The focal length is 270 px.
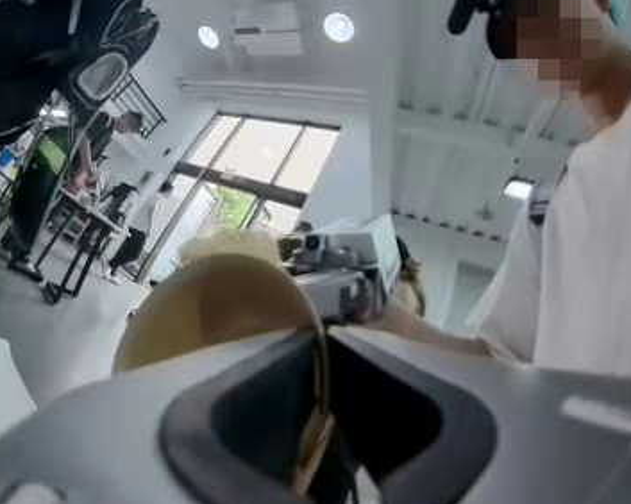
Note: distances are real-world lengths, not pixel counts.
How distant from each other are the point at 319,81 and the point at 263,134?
171.0 cm

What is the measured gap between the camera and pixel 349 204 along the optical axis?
13.403ft

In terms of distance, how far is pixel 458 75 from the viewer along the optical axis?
160.4cm

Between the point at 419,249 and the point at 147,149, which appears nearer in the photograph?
the point at 419,249

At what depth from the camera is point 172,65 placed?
527.5cm

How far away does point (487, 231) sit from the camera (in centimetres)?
334.6

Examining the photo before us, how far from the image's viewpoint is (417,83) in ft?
5.91

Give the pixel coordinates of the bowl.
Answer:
(218, 311)

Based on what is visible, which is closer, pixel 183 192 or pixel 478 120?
pixel 478 120

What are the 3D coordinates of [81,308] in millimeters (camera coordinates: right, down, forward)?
(-2006, 581, 1936)

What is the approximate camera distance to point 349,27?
11.002ft

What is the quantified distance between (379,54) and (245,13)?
453.7cm

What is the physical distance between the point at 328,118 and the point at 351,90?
29.86 inches

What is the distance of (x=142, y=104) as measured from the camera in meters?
5.16

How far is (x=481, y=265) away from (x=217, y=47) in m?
6.95

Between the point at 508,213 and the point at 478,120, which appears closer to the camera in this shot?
the point at 478,120

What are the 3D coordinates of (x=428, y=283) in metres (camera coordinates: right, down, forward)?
(1.479, 0.444, 3.482)

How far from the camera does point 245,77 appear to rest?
5.58m
